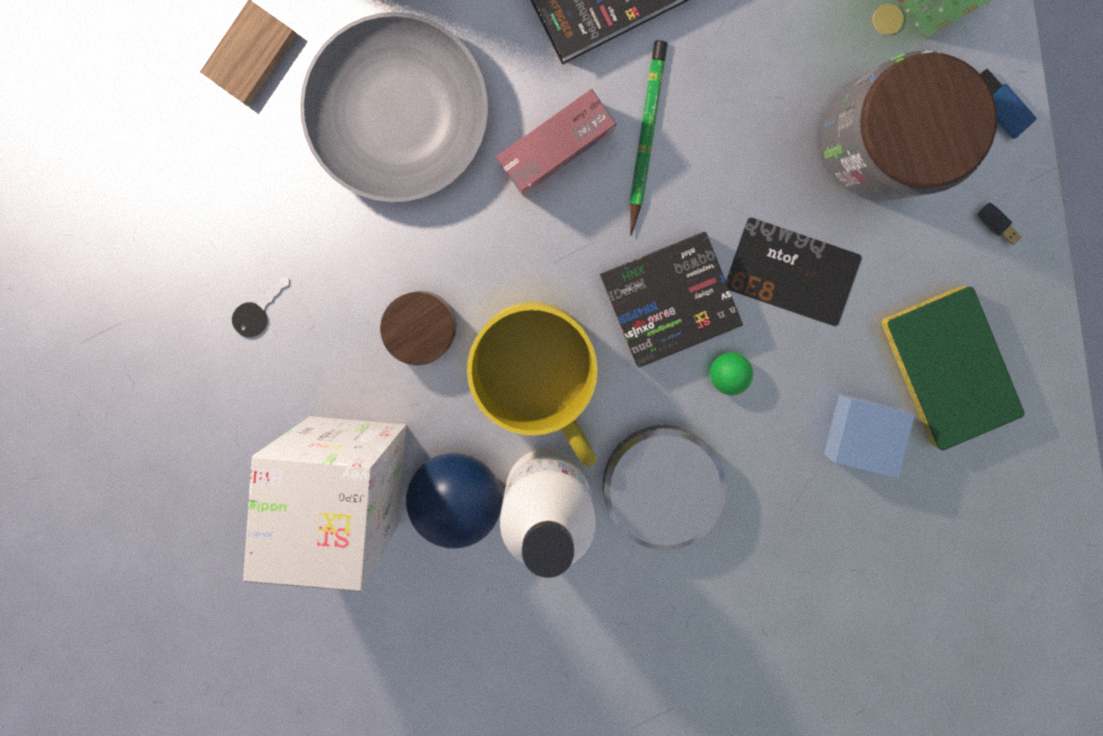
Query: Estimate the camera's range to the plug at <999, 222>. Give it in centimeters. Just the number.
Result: 108.7
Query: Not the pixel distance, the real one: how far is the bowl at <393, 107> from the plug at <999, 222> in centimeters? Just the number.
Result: 43.2
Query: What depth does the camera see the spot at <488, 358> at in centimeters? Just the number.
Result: 110.0
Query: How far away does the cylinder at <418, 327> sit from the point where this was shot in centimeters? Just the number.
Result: 106.4
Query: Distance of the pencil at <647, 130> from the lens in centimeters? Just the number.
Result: 108.4
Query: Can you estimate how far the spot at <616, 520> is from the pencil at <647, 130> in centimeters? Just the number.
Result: 27.3
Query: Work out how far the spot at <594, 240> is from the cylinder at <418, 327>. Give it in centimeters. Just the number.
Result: 14.1
